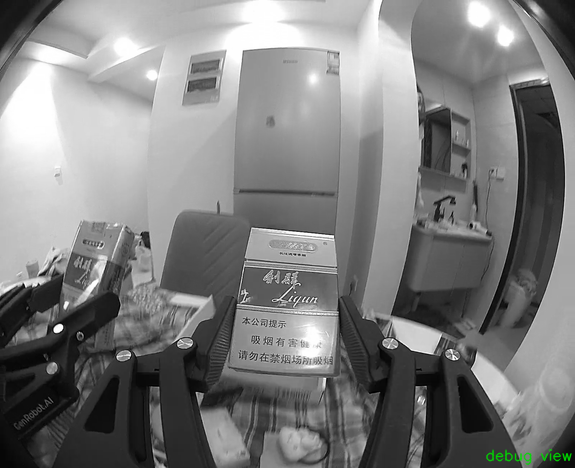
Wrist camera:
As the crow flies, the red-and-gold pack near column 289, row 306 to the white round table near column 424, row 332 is 0.5m.
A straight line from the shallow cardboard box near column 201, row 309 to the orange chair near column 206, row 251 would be 0.3m long.
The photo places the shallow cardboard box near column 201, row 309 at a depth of 0.4m.
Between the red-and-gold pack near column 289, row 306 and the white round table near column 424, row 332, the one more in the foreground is the red-and-gold pack.
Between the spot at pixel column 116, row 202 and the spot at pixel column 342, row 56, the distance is 3.3m.
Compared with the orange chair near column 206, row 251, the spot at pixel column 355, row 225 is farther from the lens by 0.8m.
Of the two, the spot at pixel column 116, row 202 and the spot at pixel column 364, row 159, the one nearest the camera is the spot at pixel column 364, row 159.
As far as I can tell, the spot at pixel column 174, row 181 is 1.5m from the camera.
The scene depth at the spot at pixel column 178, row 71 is 1.3m.
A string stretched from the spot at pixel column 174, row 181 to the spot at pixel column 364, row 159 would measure 1.4m.
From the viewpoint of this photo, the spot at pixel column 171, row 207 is 1.6m away.
